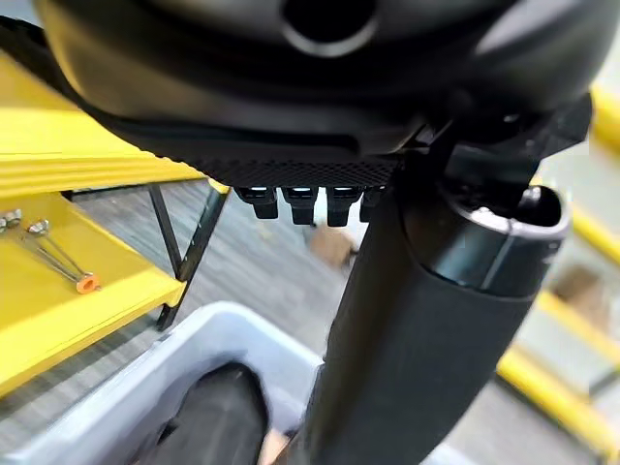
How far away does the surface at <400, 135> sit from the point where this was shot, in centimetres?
about 5.5 cm
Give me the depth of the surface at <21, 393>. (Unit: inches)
about 20.0 in
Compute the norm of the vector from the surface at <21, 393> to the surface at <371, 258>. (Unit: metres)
about 0.750 m
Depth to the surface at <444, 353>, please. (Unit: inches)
about 2.6 in
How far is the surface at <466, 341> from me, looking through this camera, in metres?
about 0.064 m
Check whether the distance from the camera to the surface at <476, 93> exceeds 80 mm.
no
